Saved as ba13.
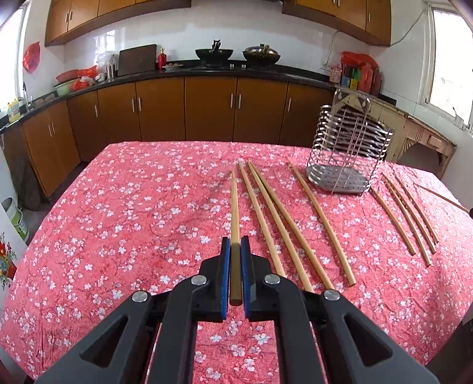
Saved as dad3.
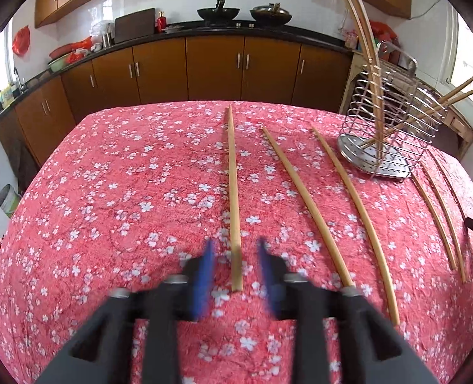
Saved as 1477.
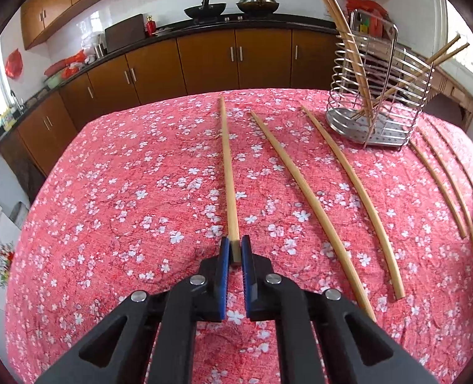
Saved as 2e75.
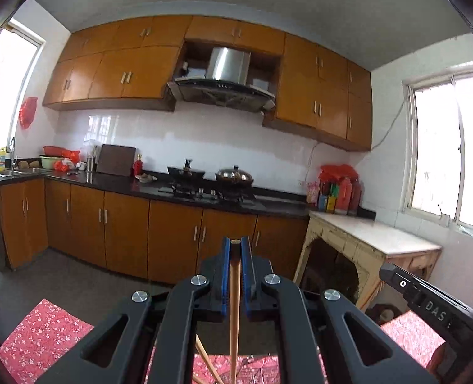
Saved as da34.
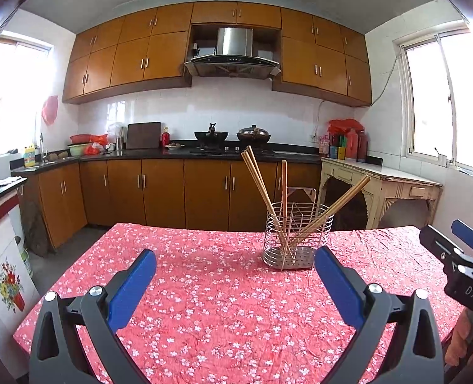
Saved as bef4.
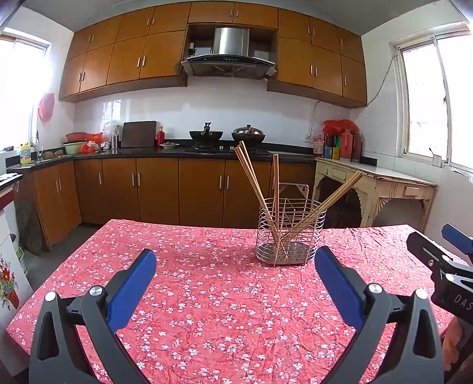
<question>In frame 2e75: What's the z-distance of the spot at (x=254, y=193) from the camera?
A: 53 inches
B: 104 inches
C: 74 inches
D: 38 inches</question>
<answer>C: 74 inches</answer>
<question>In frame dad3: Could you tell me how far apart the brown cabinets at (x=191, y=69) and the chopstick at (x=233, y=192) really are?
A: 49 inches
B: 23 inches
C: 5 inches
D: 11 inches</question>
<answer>A: 49 inches</answer>
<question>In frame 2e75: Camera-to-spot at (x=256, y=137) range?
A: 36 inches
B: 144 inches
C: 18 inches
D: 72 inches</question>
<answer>D: 72 inches</answer>
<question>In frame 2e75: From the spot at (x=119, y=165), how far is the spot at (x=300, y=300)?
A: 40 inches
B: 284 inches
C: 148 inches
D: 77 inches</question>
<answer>D: 77 inches</answer>
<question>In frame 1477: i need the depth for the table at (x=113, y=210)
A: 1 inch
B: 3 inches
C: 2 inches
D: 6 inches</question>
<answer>D: 6 inches</answer>
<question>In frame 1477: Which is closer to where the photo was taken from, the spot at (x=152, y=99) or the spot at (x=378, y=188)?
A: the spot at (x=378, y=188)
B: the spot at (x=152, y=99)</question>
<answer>A: the spot at (x=378, y=188)</answer>
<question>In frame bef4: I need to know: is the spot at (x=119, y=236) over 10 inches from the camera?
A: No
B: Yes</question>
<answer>B: Yes</answer>
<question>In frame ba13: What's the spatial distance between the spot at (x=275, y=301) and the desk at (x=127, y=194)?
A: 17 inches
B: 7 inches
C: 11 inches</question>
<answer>C: 11 inches</answer>
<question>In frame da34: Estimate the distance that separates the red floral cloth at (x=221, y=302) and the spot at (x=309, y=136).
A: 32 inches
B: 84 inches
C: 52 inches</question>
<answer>B: 84 inches</answer>
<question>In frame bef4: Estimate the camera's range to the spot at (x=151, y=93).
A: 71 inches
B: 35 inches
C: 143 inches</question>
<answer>A: 71 inches</answer>
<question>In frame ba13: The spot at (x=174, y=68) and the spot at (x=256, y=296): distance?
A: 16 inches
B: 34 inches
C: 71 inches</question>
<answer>C: 71 inches</answer>
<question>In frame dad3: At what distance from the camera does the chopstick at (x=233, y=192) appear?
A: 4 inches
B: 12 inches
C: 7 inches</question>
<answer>C: 7 inches</answer>
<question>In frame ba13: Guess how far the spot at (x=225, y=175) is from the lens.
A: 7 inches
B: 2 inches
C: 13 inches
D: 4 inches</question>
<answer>C: 13 inches</answer>
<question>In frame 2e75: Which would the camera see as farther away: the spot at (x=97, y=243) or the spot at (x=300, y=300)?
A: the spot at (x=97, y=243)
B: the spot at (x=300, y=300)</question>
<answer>A: the spot at (x=97, y=243)</answer>
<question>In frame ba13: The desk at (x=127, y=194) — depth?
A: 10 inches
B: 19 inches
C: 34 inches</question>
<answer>A: 10 inches</answer>
